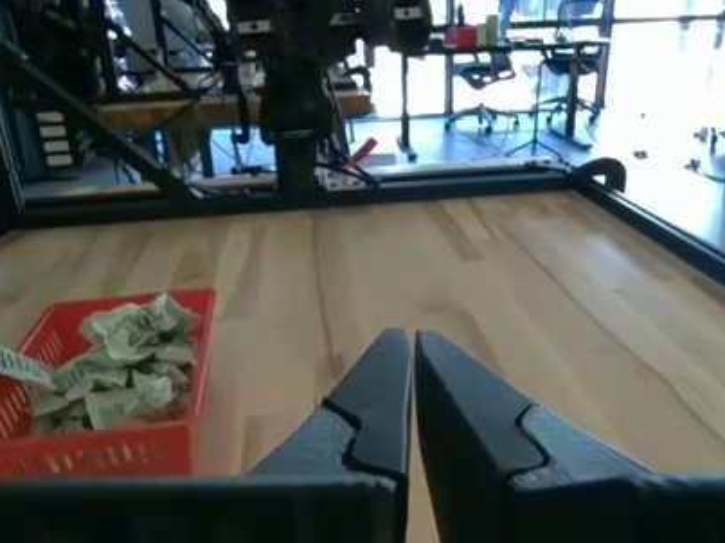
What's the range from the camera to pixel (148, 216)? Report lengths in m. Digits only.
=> 0.731
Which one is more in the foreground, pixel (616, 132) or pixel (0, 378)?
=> pixel (0, 378)
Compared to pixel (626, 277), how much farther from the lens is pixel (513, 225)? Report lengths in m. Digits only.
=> 0.131
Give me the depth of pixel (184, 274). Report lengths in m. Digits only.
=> 0.580
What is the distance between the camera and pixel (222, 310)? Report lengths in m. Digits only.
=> 0.510
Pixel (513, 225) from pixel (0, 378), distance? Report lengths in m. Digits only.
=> 0.509
